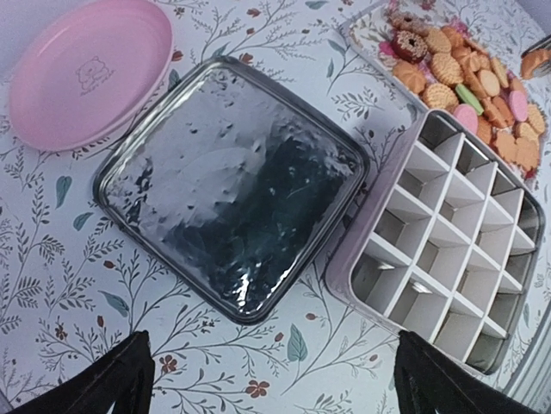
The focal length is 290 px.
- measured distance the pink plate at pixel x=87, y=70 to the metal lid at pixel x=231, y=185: 8.2 inches
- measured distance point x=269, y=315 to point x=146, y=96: 8.2 inches
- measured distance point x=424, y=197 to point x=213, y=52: 9.8 inches
